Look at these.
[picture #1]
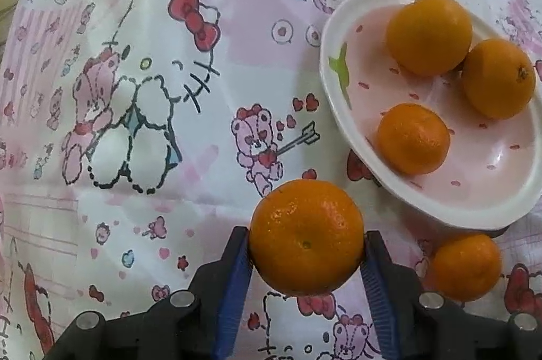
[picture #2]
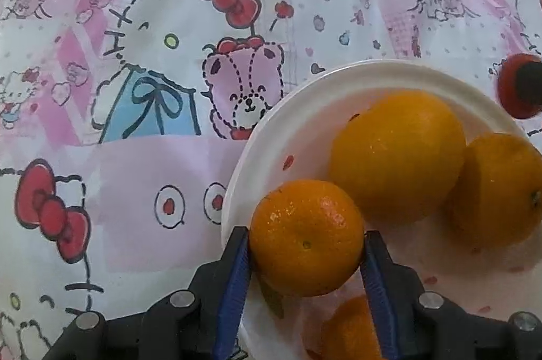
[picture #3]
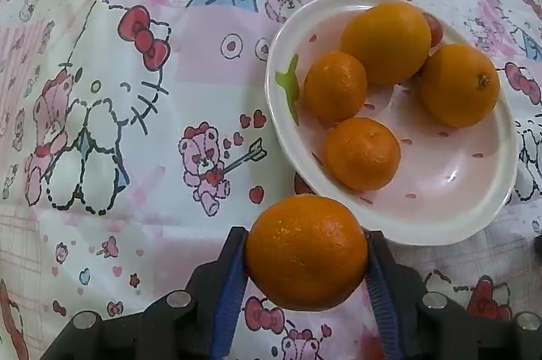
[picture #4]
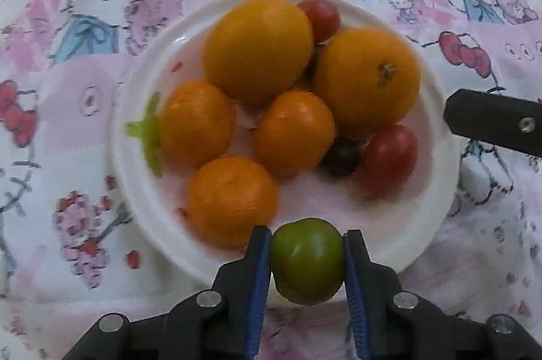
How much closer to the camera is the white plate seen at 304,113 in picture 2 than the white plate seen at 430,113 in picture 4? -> 0.039 m
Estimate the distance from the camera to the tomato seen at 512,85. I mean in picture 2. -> 0.126 m
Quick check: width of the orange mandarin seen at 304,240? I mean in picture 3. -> 0.041 m
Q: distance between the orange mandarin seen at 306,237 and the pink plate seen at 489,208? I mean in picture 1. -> 0.140 m
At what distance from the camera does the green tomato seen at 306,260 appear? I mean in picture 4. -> 0.107 m
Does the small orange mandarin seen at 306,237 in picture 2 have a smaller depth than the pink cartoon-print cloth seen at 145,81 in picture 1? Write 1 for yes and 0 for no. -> 1
